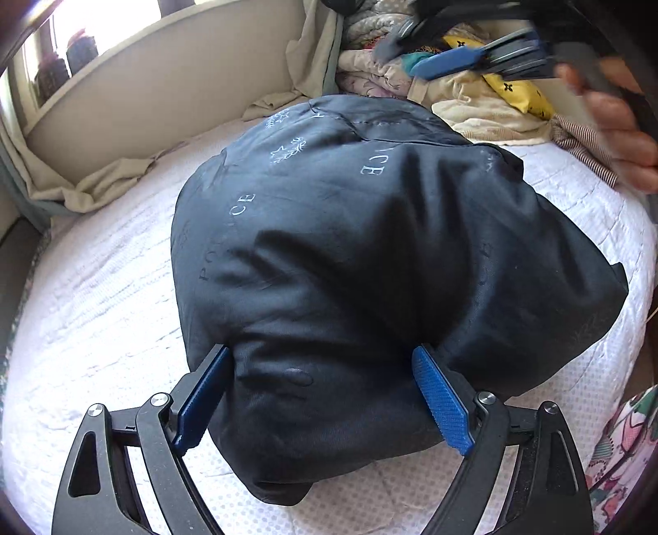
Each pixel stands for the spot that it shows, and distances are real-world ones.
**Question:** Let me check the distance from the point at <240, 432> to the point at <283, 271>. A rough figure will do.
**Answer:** 0.08 metres.

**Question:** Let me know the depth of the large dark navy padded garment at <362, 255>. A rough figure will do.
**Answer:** 0.11 metres.

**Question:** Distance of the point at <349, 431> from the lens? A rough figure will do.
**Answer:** 0.10 metres.

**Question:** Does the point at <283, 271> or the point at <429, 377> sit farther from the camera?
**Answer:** The point at <283, 271>.

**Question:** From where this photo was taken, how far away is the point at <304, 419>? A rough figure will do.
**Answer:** 0.10 metres.

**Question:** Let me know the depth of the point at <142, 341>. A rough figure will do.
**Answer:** 0.23 metres.

